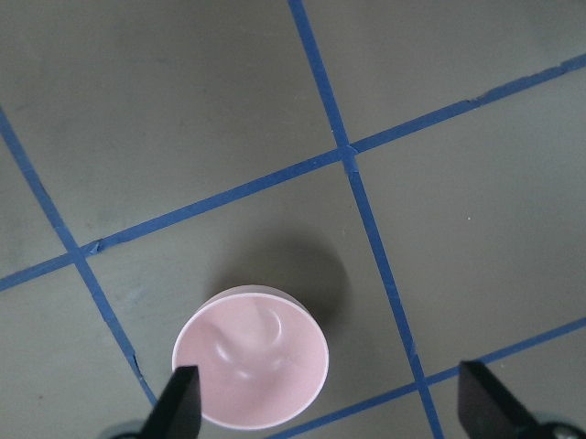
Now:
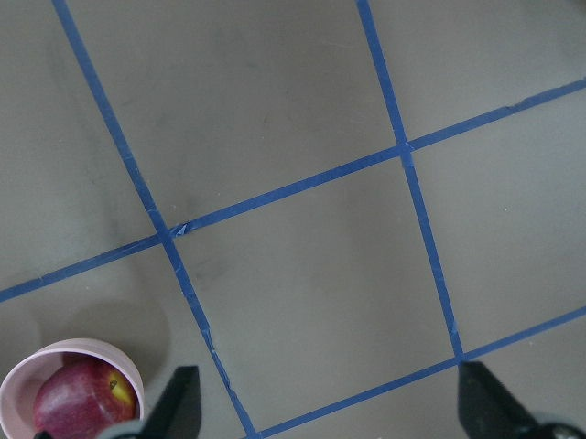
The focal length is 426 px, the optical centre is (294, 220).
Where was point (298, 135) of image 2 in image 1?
[221, 139]
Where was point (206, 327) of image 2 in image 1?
[131, 353]
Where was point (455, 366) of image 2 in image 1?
[415, 391]
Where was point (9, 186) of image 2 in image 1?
out of view
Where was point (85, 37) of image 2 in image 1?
out of view
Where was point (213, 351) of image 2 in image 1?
[141, 378]
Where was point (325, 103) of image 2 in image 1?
[250, 102]
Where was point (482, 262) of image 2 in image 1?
[444, 277]
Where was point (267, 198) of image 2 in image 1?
[190, 211]
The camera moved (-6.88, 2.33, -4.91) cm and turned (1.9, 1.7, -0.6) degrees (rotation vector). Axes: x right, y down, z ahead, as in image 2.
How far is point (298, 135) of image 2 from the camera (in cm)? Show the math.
Match in image 1: (221, 139)
Lens distortion: small
Without the rotation = (221, 139) rotated by (-1.9, -1.7, 0.6) degrees = (209, 152)
Parallax in x = 209 − 298 = -89 px
Pixels from centre = 209 − 294 = -85 px
Depth = (focal length × move right − pixels from centre × move ahead) / parallax = (426 × (-6.88) − (-85) × (-4.91)) / (-89) = (-2930.88 − 417.35) / (-89) = -3348.23 / (-89) = 37.6 cm
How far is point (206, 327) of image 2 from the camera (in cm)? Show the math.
Match in image 1: (131, 353)
Lens distortion: small
Without the rotation = (131, 353) rotated by (-1.9, -1.7, 0.6) degrees = (113, 369)
Parallax in x = 113 − 206 = -93 px
Pixels from centre = 113 − 294 = -181 px
Depth = (focal length × move right − pixels from centre × move ahead) / parallax = (426 × (-6.88) − (-181) × (-4.91)) / (-93) = (-2930.88 − 888.71) / (-93) = -3819.59 / (-93) = 41.1 cm
